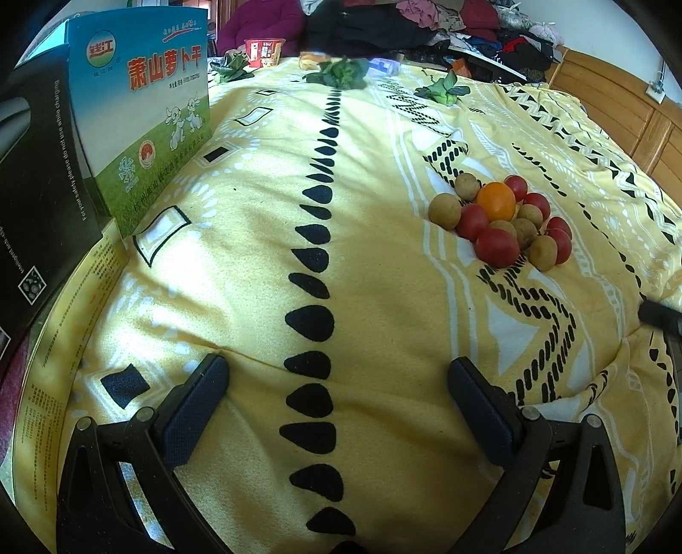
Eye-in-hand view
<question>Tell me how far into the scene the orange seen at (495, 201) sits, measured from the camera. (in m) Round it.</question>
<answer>0.17 m from the camera.</answer>
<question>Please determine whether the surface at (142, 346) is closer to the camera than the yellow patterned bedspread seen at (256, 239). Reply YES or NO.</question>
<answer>YES</answer>
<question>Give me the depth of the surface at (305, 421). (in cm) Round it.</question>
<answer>That's 8 cm.</answer>
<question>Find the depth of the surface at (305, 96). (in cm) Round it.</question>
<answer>29 cm or so.</answer>
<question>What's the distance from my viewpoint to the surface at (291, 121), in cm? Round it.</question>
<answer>That's 22 cm.</answer>
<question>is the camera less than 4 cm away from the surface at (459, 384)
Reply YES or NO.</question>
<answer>NO</answer>
